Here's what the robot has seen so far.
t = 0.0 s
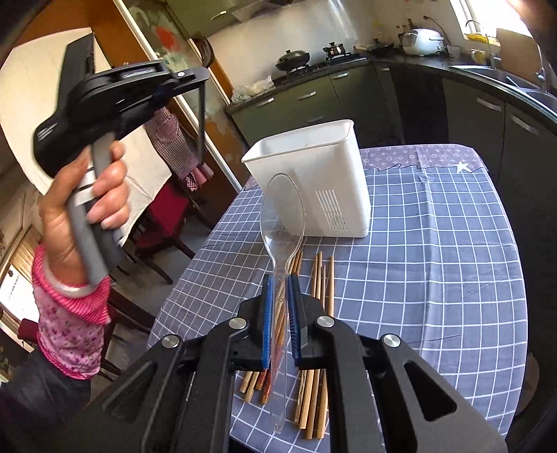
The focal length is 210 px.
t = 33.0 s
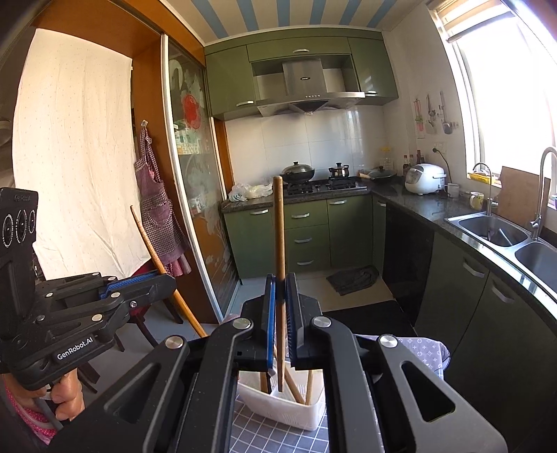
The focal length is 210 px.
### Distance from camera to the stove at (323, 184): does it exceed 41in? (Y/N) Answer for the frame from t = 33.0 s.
Y

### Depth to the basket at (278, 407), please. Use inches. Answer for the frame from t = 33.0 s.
~9.1in

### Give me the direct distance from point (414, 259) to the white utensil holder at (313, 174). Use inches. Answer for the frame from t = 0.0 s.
~6.6in

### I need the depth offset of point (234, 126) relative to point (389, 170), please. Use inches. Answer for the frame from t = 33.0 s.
~10.9in

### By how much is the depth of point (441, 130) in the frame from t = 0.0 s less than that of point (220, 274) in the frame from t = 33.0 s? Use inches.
32.4in

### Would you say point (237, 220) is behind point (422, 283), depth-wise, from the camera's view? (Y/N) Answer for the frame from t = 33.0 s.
Y

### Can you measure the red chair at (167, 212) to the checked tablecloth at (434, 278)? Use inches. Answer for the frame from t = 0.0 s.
~55.6in

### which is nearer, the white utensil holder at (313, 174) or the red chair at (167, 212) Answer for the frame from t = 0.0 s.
the white utensil holder

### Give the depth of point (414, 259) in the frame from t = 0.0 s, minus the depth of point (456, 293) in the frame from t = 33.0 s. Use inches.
-16.2in

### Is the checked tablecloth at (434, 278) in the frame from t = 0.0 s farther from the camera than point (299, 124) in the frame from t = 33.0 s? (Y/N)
N

